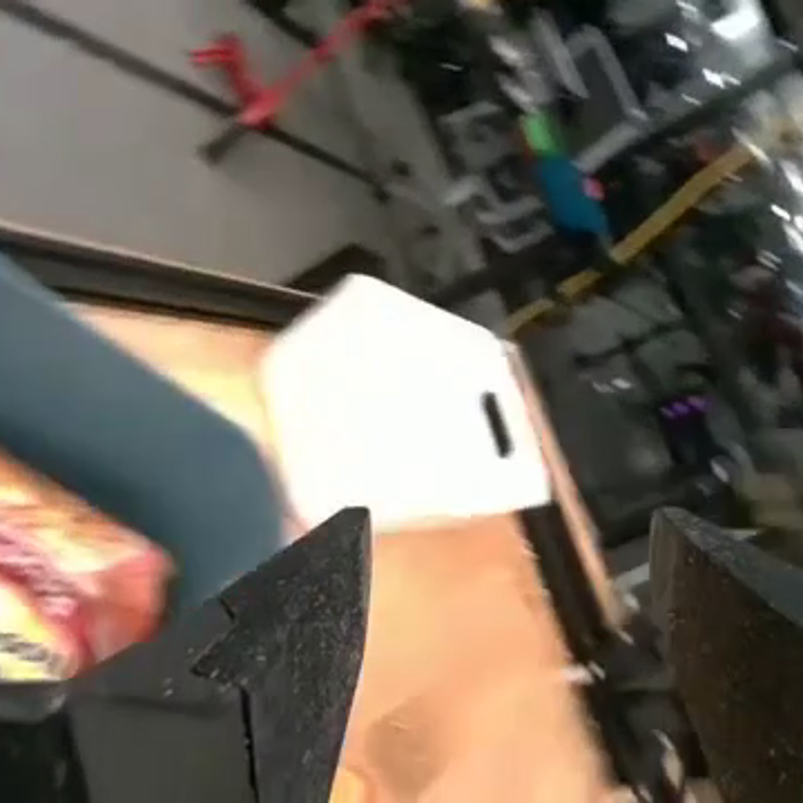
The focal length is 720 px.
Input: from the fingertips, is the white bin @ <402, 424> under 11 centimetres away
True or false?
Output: false
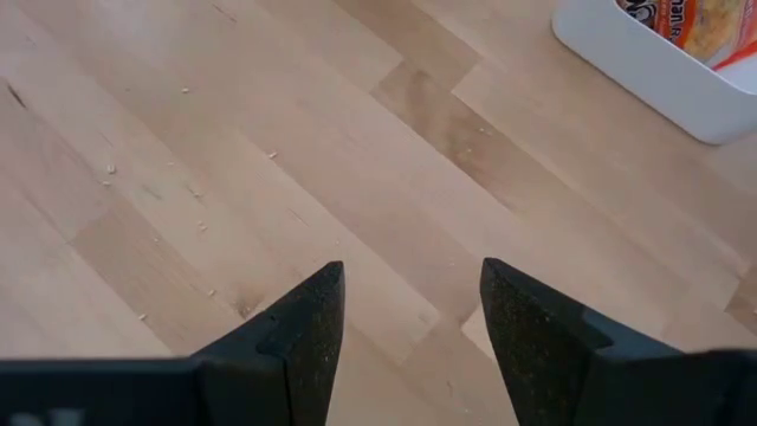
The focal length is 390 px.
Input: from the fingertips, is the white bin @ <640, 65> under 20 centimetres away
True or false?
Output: false
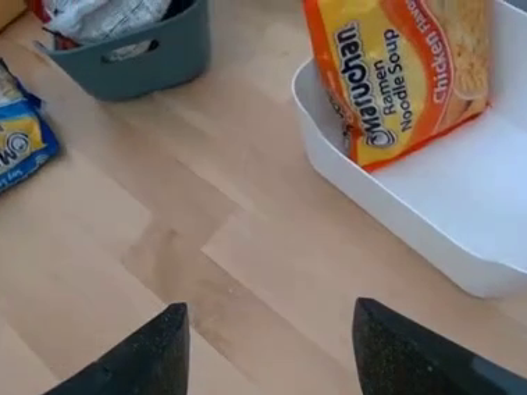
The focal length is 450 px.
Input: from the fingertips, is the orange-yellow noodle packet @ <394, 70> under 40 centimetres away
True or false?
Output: true
